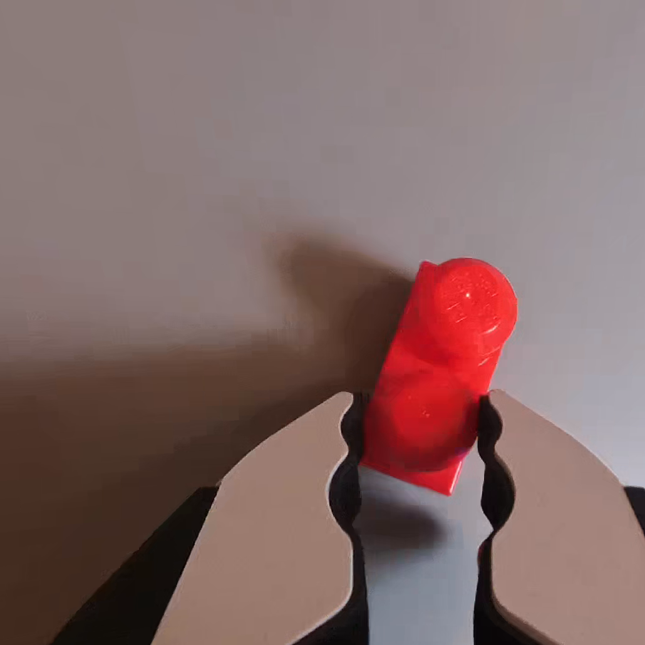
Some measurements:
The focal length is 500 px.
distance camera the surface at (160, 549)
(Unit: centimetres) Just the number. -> 8.1
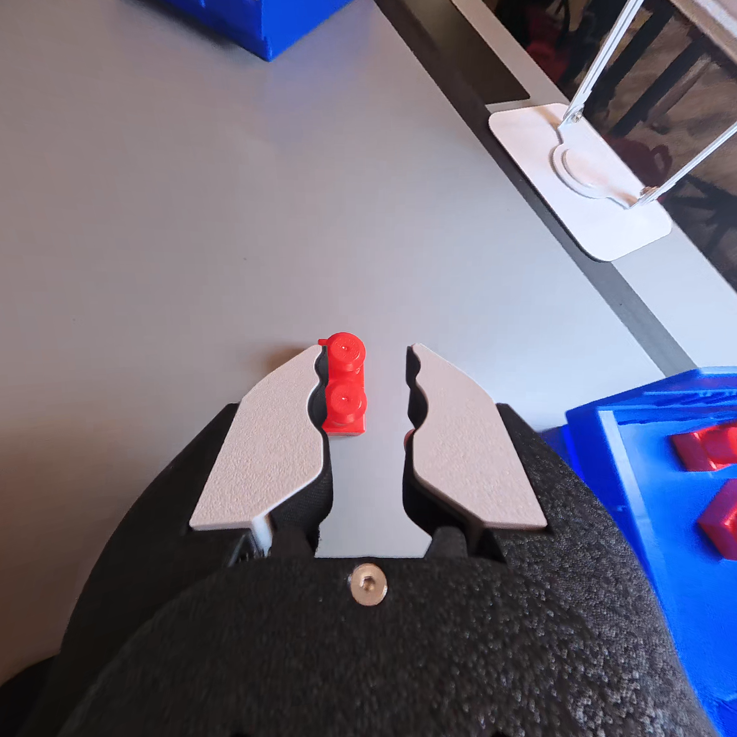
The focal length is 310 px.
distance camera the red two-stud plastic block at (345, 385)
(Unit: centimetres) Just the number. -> 18.2
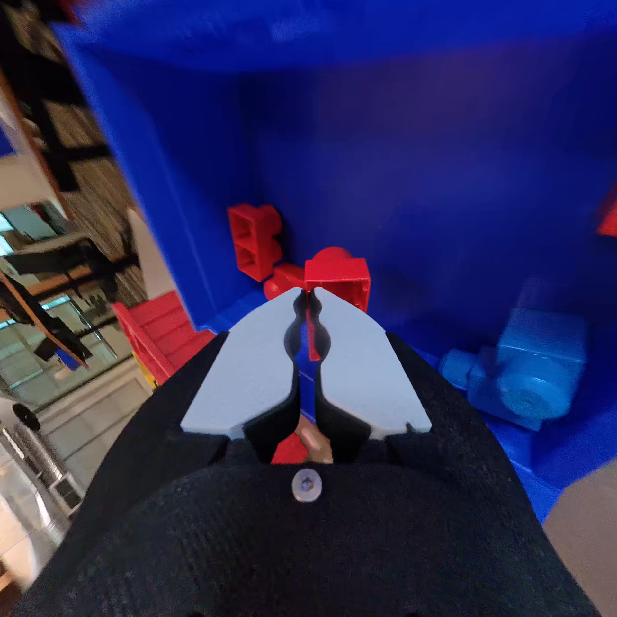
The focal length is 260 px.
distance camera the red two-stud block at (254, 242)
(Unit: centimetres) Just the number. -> 22.5
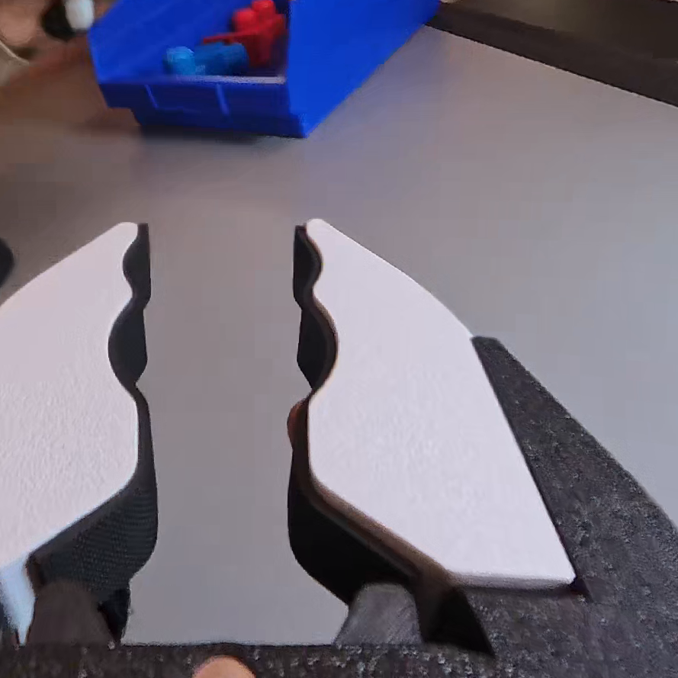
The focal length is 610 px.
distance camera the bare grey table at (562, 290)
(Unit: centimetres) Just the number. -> 30.6
